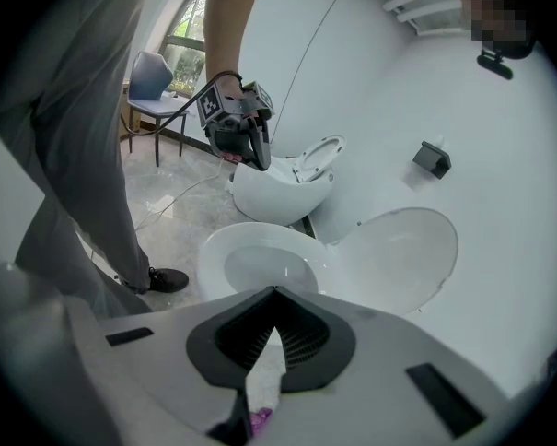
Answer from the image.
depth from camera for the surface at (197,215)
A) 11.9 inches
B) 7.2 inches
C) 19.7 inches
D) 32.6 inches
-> D
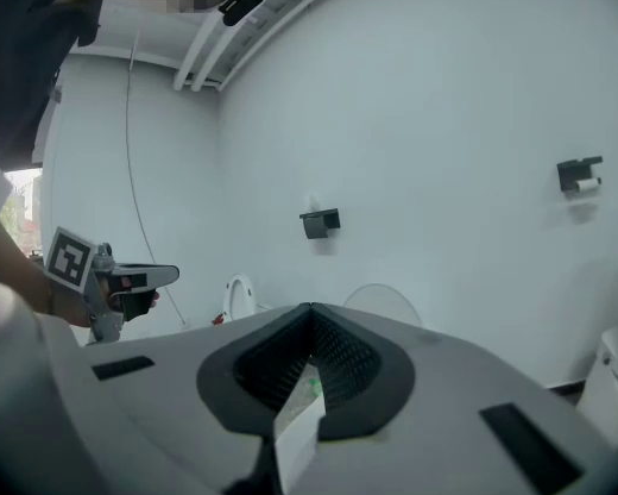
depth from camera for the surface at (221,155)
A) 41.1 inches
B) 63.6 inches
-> B
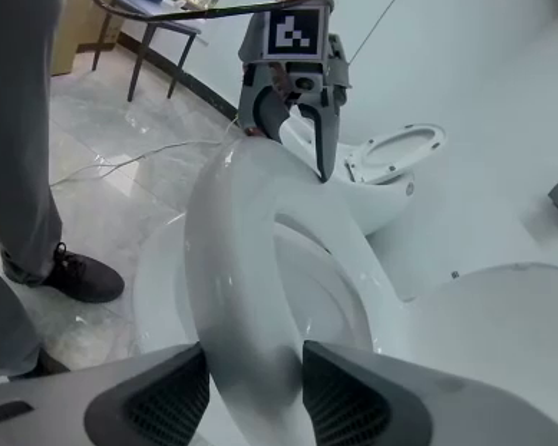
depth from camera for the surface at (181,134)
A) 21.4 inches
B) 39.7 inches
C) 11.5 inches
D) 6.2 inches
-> B
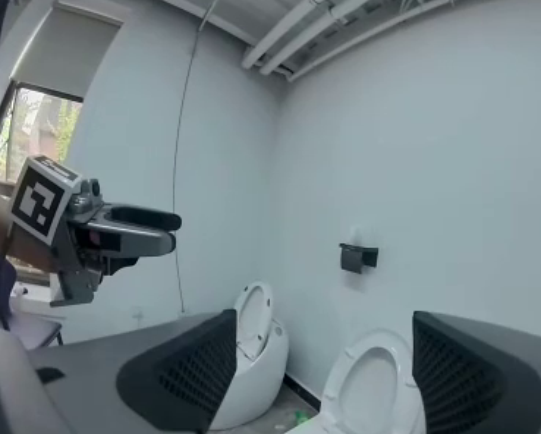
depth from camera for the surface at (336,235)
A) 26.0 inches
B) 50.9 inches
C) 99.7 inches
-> B
